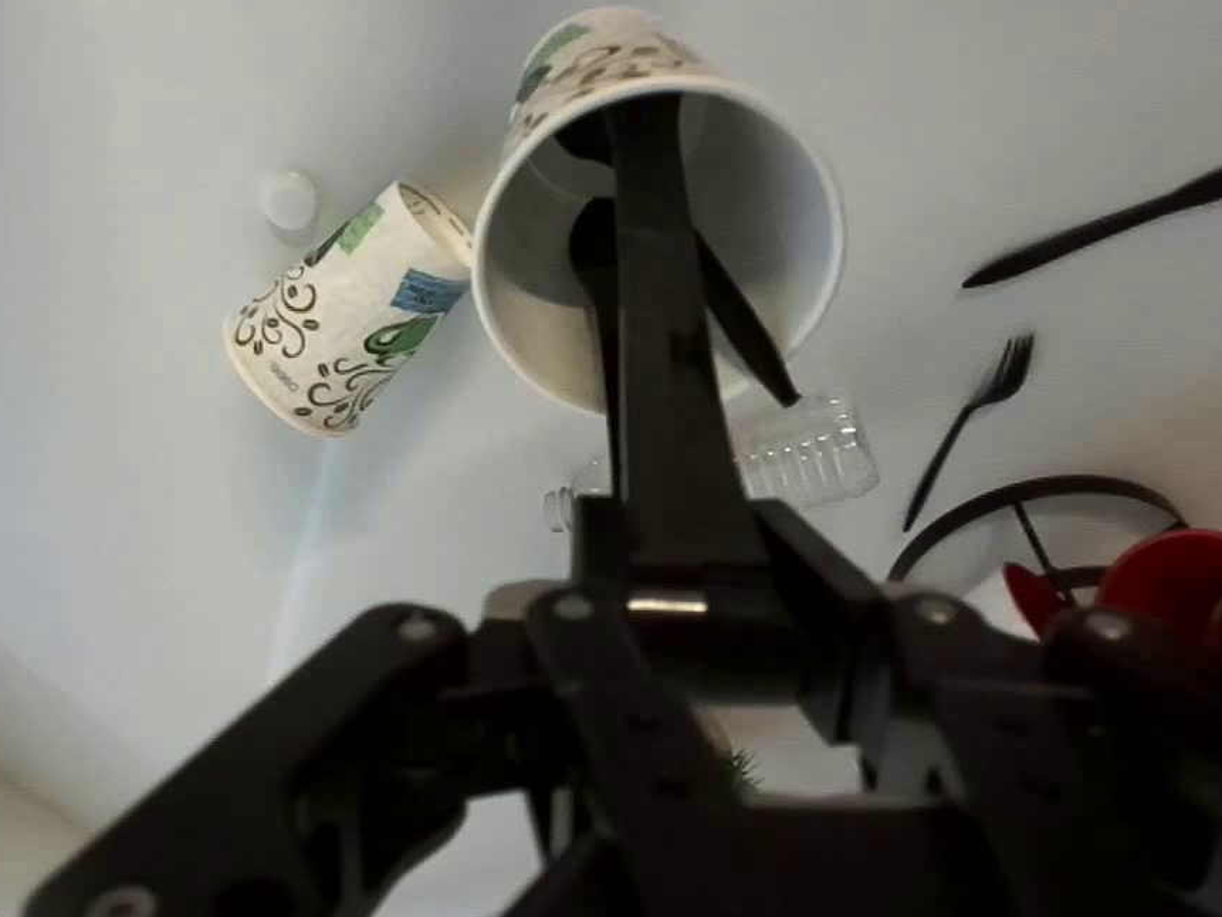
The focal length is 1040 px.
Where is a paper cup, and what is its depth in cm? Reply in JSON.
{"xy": [320, 341], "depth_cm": 49.9}
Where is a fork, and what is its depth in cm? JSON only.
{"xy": [1001, 386], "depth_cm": 58.3}
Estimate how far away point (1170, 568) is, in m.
0.491
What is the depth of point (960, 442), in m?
0.613
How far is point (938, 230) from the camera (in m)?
0.526
